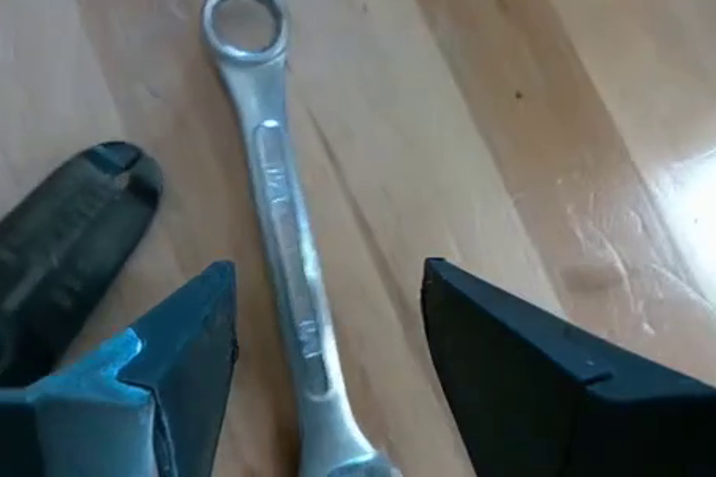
If the image were rotated 180 degrees, which side of the silver wrench near (275, 179) would the black pliers near (8, 296) be on, left or right? Answer: Right
If this photo were rotated 90 degrees clockwise, would the black pliers near (8, 296) end up nearer the top or bottom? Answer: Top
